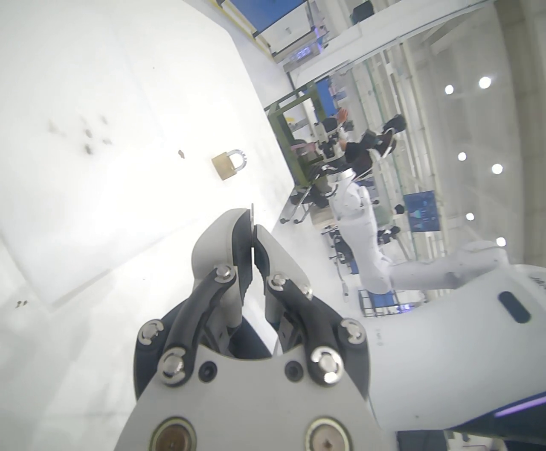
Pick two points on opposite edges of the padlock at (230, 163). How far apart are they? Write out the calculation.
True size ≈ 4.3 cm
Opposite edges: (225, 152), (236, 173)
Apparent size = √((236 − 225)² + (173 − 152)²) = 24 px
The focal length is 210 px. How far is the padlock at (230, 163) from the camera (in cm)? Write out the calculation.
Distance = focal length × true size ÷ apparent size = 210 × 4.3 ÷ 24 = 37.6 cm
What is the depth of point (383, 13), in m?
3.232
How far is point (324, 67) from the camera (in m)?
4.136
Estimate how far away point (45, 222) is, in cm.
15.1
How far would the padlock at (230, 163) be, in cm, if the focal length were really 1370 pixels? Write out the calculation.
Distance = focal length × true size ÷ apparent size = 1370 × 4.3 ÷ 24 = 245.5 cm
